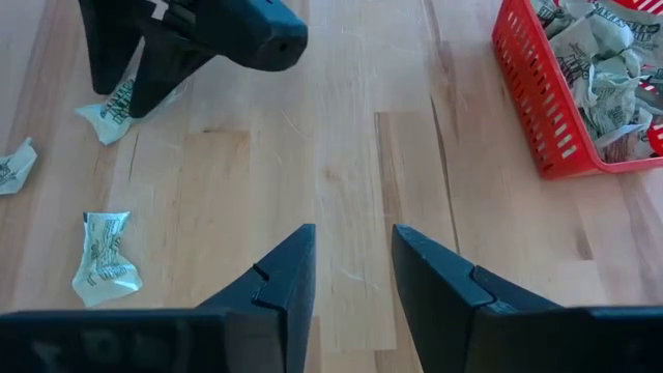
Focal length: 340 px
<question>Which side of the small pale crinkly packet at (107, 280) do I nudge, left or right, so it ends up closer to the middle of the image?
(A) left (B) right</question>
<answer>(A)</answer>
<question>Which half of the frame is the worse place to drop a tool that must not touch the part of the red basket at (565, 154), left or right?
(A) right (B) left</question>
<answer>(A)</answer>
